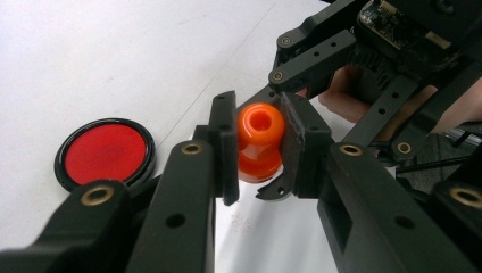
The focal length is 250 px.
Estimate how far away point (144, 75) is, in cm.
25.5
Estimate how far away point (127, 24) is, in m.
0.303
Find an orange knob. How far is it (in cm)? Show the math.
Location: (259, 117)
Endpoints: (260, 104), (260, 181)
Size in the image = 181 − 104 = 77 px
Physical size ≈ 3.5 cm
Distance from the camera = focal length × physical size ÷ size in the image = 250 × 3.5 ÷ 77 = 11.4 cm
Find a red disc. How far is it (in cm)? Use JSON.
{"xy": [106, 152], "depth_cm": 18.4}
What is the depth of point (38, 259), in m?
0.039
